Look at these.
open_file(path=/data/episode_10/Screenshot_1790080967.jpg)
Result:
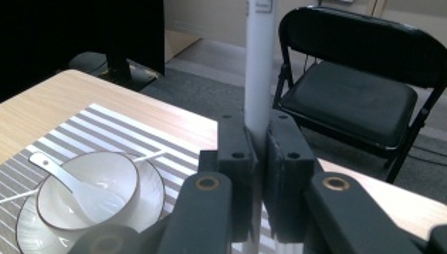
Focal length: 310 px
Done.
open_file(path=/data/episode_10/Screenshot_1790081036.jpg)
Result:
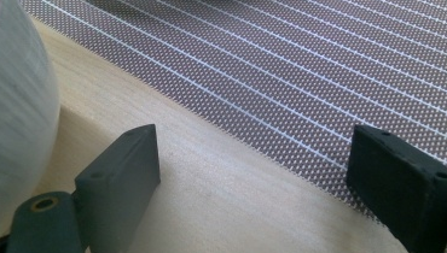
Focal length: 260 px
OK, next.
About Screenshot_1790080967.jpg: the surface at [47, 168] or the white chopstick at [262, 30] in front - the white chopstick at [262, 30]
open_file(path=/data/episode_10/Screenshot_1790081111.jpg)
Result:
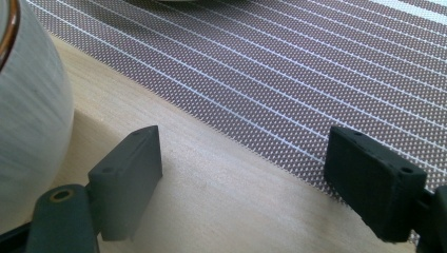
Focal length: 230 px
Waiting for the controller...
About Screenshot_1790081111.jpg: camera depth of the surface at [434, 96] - 13 cm
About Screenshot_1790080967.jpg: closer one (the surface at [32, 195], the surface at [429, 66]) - the surface at [32, 195]
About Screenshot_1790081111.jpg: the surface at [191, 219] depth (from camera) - 9 cm
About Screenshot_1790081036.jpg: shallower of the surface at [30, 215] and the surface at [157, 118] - the surface at [30, 215]
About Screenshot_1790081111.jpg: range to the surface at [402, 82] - 13 cm
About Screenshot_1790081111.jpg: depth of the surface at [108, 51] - 14 cm
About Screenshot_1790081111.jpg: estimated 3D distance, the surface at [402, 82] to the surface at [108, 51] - 18 cm
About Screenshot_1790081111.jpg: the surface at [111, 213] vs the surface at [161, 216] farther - the surface at [161, 216]
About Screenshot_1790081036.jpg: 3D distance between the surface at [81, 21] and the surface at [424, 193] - 17 cm
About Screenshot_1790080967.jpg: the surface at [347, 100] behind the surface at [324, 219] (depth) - 95 cm
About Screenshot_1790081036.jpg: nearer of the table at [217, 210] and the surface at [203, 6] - the table at [217, 210]
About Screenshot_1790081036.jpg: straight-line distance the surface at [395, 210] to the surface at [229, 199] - 5 cm
